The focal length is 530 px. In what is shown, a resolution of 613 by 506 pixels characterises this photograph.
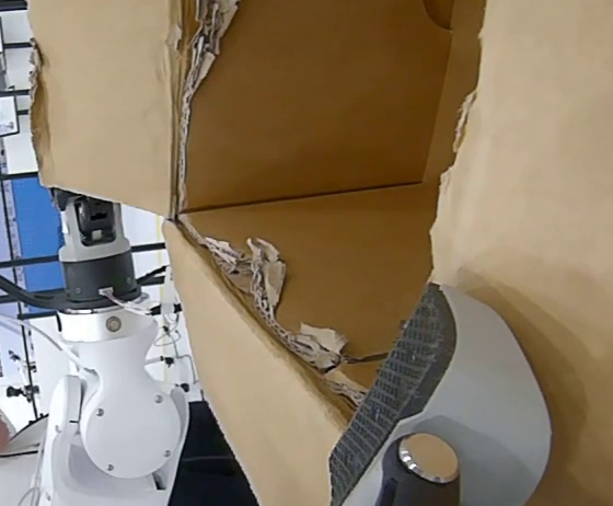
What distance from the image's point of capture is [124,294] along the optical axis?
0.37 meters

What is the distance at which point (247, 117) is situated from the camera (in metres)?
0.28

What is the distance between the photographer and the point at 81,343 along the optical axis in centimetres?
35.4

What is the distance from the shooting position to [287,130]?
0.30m

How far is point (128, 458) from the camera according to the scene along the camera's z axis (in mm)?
361

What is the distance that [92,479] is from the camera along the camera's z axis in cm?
37.2

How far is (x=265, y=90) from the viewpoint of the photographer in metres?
0.28

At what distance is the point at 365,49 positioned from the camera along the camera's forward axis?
0.988 feet

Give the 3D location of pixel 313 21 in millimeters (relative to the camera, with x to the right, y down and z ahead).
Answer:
(2, -117, 282)

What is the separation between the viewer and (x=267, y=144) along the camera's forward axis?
11.60 inches

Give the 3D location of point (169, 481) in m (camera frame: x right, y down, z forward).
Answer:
(-0.107, 0.184, 0.397)

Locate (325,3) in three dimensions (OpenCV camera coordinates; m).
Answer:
(0.008, -0.125, 0.282)
